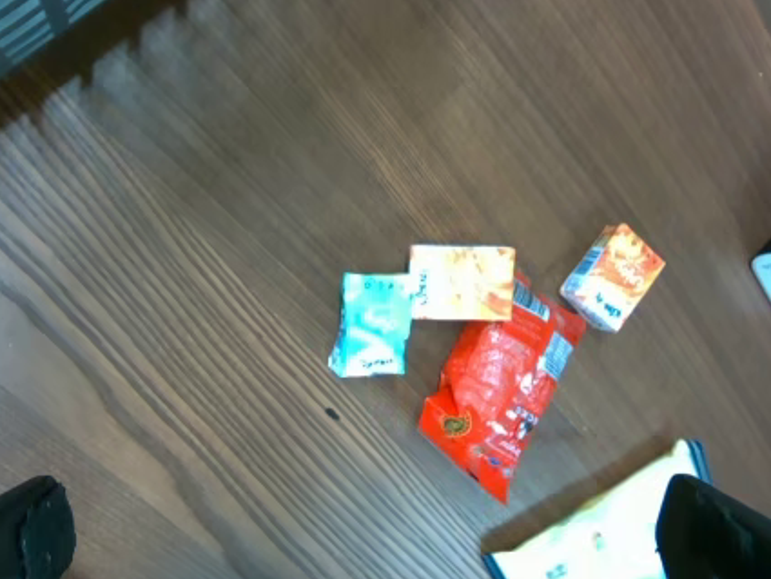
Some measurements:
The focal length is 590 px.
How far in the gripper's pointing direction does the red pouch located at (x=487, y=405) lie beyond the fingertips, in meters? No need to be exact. Roughly 0.28 meters ahead of the tips.
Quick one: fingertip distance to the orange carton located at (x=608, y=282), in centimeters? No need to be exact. Something like 42 centimeters.
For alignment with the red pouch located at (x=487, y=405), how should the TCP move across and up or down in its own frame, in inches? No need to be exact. Shift 3 inches right and 7 inches down.
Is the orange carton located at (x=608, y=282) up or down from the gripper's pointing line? You'd move down.
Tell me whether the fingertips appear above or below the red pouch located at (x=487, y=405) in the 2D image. In the 2D image, the fingertips are below the red pouch located at (x=487, y=405).
